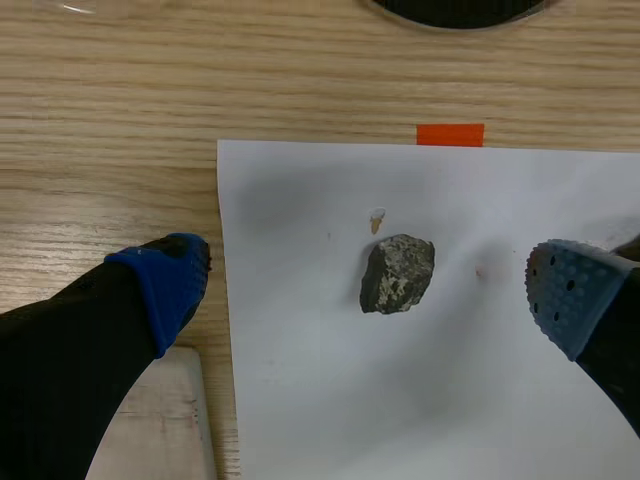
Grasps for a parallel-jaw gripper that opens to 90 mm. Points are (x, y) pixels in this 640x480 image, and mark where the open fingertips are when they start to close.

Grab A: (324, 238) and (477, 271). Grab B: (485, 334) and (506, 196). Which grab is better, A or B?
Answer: A

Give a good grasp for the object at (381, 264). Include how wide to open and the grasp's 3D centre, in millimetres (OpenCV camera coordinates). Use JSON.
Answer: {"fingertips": [[357, 341], [418, 190]], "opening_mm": 58, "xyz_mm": [20, 8, 130]}

